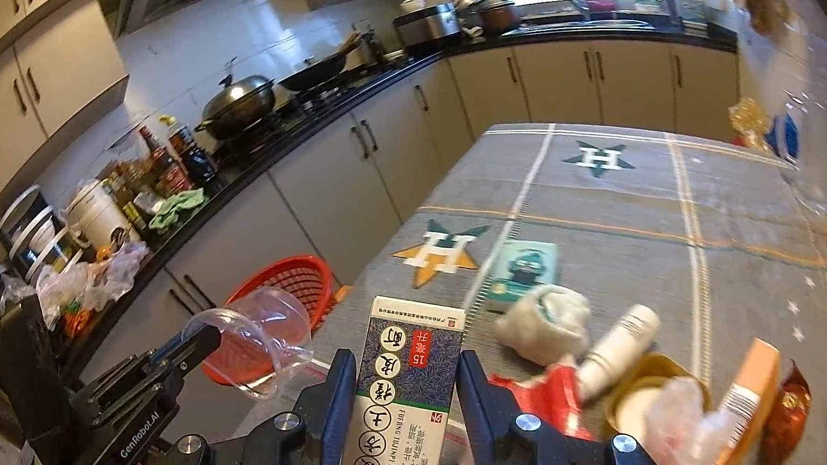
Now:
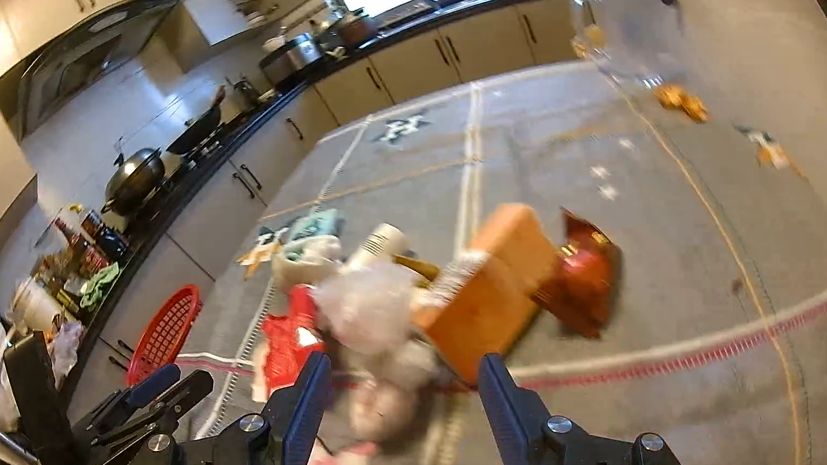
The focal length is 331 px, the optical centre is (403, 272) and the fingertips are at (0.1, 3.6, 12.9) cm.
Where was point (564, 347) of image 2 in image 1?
out of view
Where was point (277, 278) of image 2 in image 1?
[527, 336]
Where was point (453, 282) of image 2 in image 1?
[736, 422]
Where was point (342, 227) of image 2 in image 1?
[561, 271]
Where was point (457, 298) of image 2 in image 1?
[739, 440]
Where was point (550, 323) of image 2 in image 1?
[754, 456]
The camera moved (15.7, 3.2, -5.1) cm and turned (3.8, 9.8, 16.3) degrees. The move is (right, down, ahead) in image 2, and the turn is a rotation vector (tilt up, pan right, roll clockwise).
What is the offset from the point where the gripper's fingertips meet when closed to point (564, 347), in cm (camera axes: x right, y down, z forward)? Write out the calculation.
Match in image 1: out of view, so can't triangulate
Depth: about 16.7 cm
Right of the camera: about 9.0 cm
Down from the camera: about 4.2 cm
Offset = (right, down, depth) - fingertips = (9.0, 4.2, 16.7) - (0.1, 3.6, 12.9) = (8.9, 0.6, 3.8) cm
Is that point where the fingertips would close? no
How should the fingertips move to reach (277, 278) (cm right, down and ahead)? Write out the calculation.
Match in image 1: (527, 336)
Lens distortion: small
Corrected for the turn = (527, 336) rotated by (-3.8, -9.8, -16.3) degrees = (483, 327)
Disparity in x = 483 - 277 = 206 px
Pixels from centre = 483 - 403 = 80 px
Depth = (focal length * move right - pixels from centre * move ahead) / disparity = (331 * 15.7 - 80 * (-5.1)) / 206 = (5196.7 - (-408)) / 206 = 5604.7 / 206 = 27.2 cm
Right of the camera: about -10.8 cm
Down from the camera: about 0.5 cm
Offset = (right, down, depth) - fingertips = (-10.8, 0.5, 27.2) - (0.1, 3.6, 12.9) = (-10.9, -3.1, 14.3) cm
Is that point where the fingertips would close? no
